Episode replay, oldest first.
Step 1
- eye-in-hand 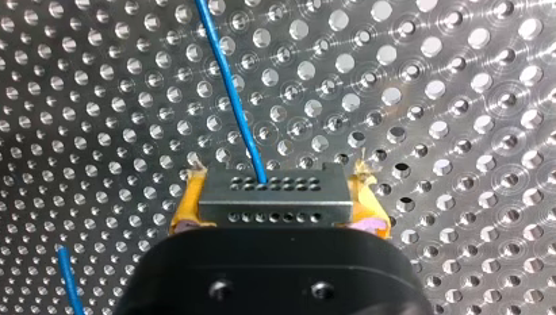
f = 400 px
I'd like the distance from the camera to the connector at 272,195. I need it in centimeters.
11.7 centimetres, roughly.
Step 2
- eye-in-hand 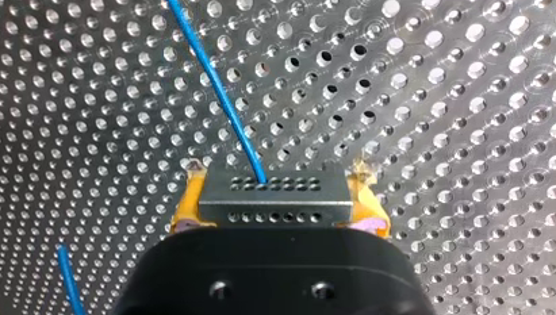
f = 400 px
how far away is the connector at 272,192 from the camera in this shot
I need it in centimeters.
I'd estimate 11.7 centimetres.
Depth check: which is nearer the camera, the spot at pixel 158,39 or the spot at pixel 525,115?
The spot at pixel 525,115 sits closer.
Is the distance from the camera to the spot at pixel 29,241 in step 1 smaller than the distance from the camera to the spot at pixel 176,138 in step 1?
no
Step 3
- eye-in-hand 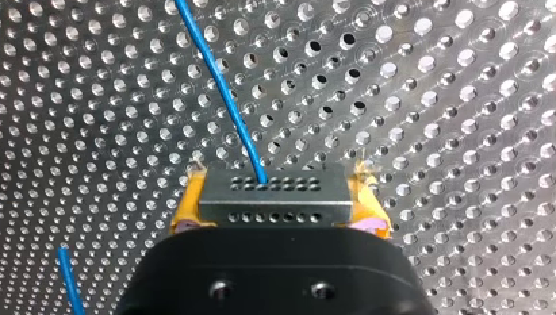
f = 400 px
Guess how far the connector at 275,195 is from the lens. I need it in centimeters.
I'd say 11.6 centimetres.
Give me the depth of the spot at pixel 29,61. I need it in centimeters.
The spot at pixel 29,61 sits about 29.8 centimetres away.
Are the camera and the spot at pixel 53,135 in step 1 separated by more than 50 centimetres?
no
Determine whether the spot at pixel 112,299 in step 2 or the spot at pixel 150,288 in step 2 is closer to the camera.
The spot at pixel 150,288 in step 2 is nearer.
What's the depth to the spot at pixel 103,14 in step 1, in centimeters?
It's about 23.1 centimetres away.
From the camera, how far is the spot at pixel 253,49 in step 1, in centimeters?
Its depth is about 21.4 centimetres.
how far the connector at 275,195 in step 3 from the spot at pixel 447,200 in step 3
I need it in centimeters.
~18.0 centimetres
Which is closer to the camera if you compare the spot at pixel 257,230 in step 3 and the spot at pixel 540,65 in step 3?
The spot at pixel 257,230 in step 3, by the look of it.
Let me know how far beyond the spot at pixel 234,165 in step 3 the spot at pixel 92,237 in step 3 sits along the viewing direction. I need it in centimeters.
by 8.2 centimetres
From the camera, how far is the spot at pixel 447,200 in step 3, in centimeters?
Around 25.9 centimetres.
